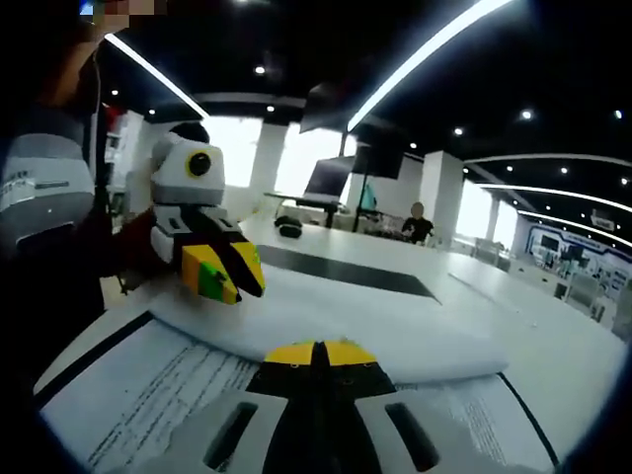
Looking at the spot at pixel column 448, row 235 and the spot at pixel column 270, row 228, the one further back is the spot at pixel column 448, row 235.
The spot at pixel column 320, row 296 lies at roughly 24.9 centimeters from the camera.
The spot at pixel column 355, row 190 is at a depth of 445.8 centimeters.
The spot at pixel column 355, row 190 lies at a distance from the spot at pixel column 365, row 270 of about 429.7 centimeters.
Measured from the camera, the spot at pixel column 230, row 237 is 16.8 centimeters away.
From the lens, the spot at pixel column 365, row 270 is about 39.9 centimeters away.
